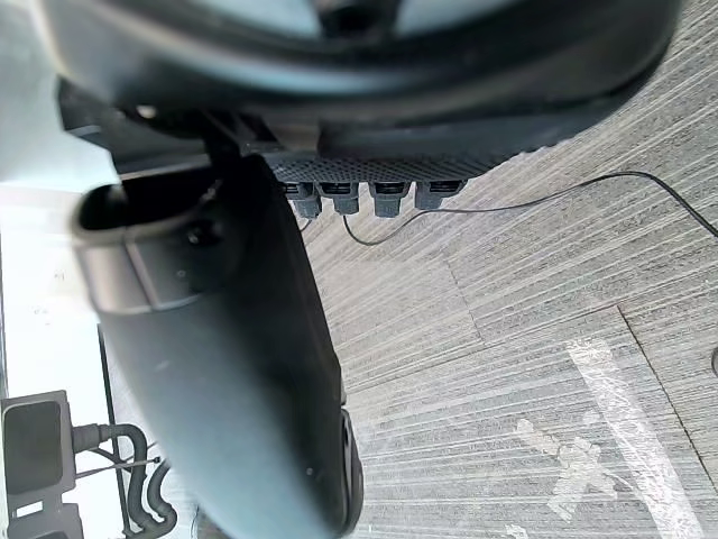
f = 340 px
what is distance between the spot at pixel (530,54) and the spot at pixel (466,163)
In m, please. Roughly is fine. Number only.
0.04
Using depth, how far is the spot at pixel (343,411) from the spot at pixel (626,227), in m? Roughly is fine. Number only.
0.61
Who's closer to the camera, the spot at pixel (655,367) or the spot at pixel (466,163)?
spot at pixel (466,163)
